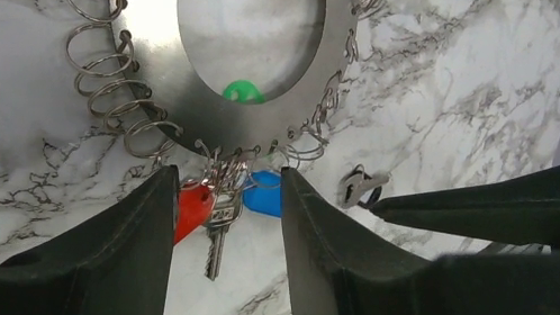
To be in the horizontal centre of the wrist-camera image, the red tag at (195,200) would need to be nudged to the right.
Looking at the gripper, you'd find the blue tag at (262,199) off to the right in this shot.
